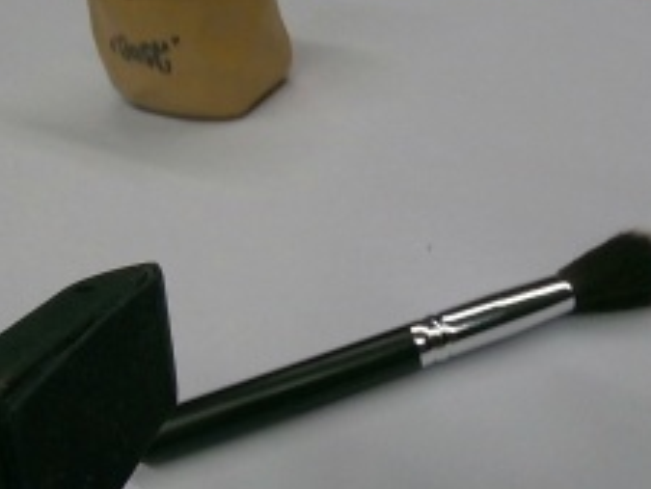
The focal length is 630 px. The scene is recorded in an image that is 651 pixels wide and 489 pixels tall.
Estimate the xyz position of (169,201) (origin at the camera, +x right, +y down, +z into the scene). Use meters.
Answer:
(-0.057, -0.016, 0.249)

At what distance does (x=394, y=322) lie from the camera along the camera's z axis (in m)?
0.183

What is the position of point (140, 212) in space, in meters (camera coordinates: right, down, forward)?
(-0.067, -0.012, 0.246)

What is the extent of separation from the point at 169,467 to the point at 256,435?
21mm

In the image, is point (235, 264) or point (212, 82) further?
point (212, 82)

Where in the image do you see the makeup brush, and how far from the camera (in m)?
(418, 339), 0.161 m

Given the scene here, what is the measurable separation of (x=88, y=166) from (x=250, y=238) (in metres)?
0.093

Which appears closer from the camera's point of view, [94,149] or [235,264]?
[235,264]

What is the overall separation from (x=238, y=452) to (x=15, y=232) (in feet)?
0.450

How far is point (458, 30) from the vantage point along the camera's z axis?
34.2cm

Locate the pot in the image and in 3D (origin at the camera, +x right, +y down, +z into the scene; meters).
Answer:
[189,10], at (-0.052, -0.092, 0.260)

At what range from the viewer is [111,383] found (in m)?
0.075

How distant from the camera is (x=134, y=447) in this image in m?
0.078

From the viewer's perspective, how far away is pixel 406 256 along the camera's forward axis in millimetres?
205

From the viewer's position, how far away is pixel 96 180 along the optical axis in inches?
10.49

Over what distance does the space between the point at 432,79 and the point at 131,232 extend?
155 mm

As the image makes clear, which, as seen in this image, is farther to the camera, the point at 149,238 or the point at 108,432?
the point at 149,238

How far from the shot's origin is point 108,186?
10.35 inches

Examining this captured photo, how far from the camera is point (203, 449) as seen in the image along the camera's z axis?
161 millimetres
